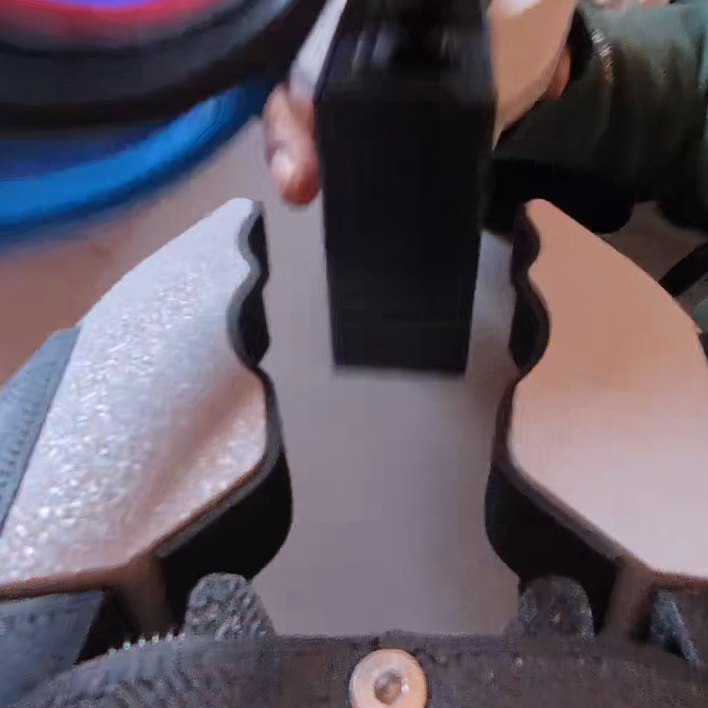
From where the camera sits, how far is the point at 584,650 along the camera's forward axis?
0.185ft

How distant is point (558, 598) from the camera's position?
2.46 inches

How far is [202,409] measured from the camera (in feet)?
0.270

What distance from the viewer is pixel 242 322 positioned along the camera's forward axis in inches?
3.81

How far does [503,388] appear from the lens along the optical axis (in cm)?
30.4

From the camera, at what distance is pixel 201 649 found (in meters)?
0.058

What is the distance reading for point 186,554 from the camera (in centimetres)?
7.0

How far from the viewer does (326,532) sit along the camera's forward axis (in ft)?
0.768

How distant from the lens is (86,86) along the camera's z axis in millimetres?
48
